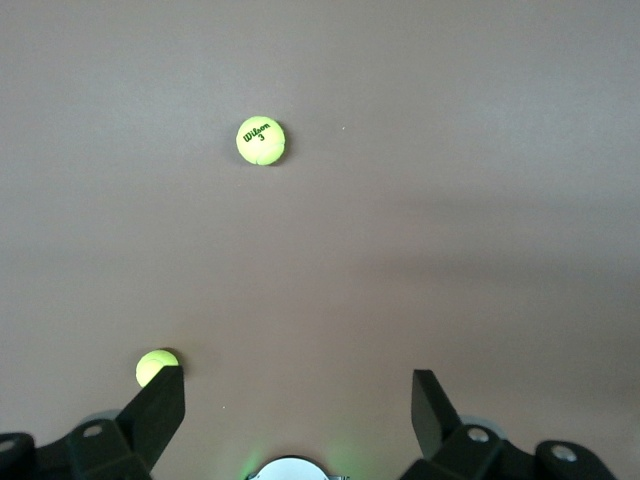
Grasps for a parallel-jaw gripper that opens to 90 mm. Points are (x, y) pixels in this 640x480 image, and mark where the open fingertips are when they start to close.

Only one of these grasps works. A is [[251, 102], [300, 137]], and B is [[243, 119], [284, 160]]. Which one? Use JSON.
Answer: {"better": "B", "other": "slips"}

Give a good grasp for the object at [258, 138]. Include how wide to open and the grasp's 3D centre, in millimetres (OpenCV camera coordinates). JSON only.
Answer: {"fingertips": [[258, 171], [267, 110]], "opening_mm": 87, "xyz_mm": [-88, -150, 566]}

